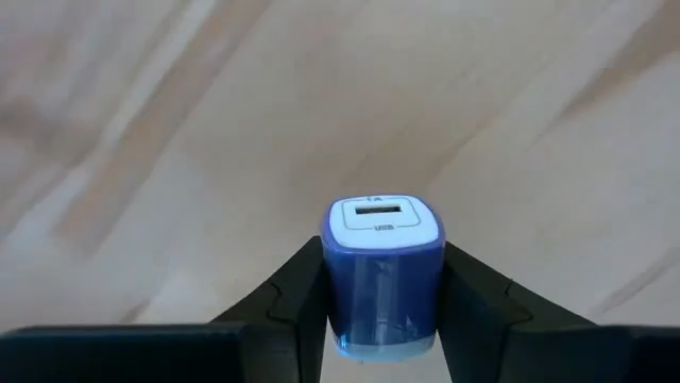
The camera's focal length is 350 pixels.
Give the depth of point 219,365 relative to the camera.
35mm from the camera.
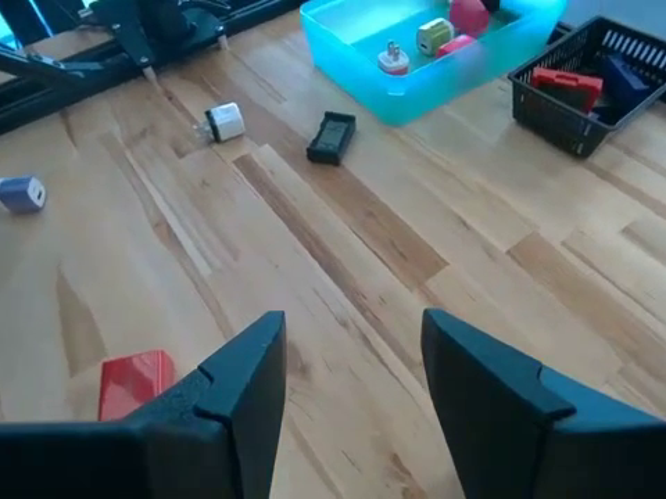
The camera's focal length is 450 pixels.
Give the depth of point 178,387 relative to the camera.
67mm from the camera.
